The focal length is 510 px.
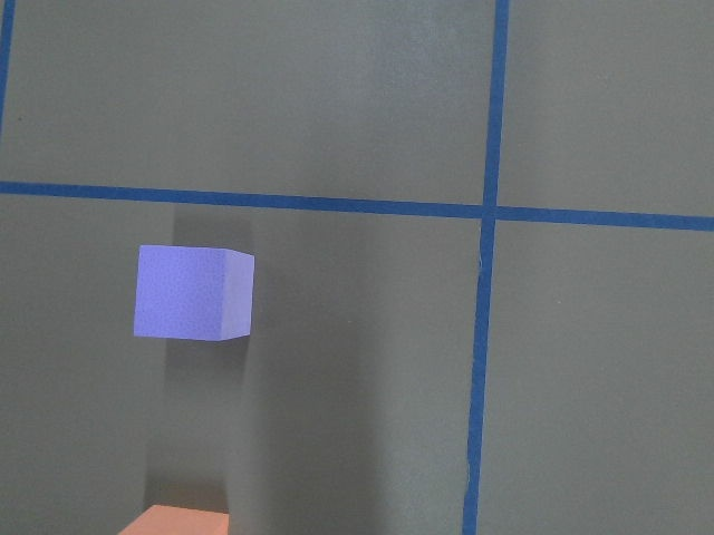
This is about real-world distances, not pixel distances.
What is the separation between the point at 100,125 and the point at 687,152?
44.9 cm

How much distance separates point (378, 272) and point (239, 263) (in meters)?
0.10

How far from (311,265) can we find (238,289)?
0.06m

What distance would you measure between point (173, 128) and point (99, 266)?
4.90 inches

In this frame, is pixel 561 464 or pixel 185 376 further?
pixel 185 376

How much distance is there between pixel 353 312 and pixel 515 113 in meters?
0.19

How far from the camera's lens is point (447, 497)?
377mm

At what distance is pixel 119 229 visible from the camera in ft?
1.34

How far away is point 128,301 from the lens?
0.41 metres

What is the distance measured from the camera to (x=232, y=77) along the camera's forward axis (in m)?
0.41

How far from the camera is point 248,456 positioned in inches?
15.42

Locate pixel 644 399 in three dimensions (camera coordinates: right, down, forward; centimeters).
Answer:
(20.6, 9.6, 36.8)

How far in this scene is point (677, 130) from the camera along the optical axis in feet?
1.22

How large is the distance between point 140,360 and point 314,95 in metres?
0.25

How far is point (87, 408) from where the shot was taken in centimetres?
40.5

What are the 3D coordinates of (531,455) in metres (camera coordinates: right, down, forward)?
(0.126, 0.138, 0.373)

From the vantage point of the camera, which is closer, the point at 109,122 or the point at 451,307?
the point at 451,307

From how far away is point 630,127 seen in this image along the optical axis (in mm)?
376

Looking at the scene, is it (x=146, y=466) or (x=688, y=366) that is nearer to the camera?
(x=688, y=366)

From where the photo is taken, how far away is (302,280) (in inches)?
15.50

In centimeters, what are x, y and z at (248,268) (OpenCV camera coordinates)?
(-8.1, 0.2, 38.3)
